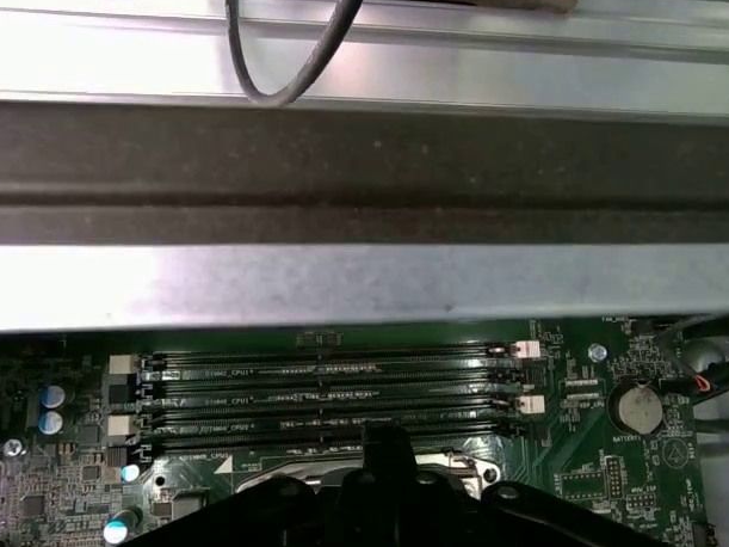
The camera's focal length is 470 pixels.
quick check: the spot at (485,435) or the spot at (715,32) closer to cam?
spot at (485,435)
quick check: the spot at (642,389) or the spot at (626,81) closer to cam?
spot at (642,389)
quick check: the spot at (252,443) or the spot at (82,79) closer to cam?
spot at (252,443)
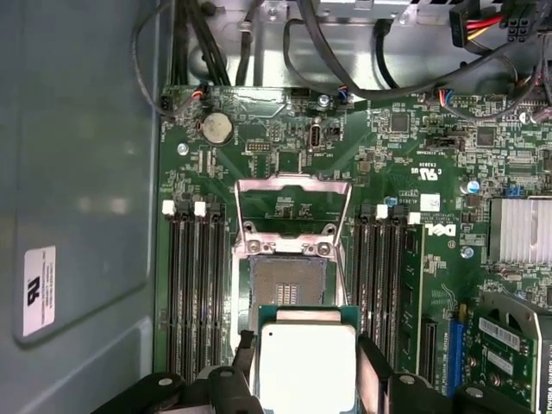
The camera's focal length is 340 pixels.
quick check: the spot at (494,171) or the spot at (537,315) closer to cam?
spot at (537,315)
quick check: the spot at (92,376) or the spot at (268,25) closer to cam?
spot at (92,376)
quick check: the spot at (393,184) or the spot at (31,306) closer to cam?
spot at (31,306)
